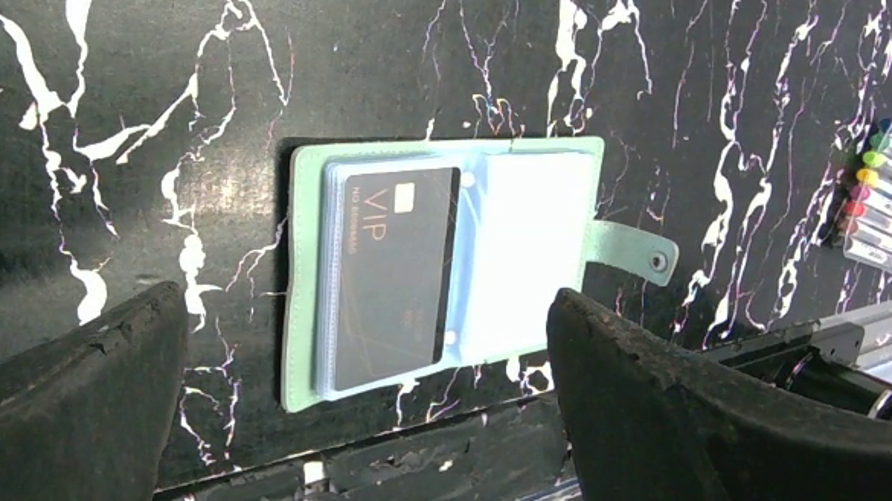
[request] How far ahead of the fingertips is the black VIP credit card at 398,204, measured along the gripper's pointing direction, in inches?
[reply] Roughly 3.2 in.
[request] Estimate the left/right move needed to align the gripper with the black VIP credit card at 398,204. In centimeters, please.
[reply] I'd say 1.1 cm right.
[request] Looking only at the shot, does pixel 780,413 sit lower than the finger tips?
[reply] Yes.
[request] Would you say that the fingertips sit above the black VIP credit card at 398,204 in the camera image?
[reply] No.
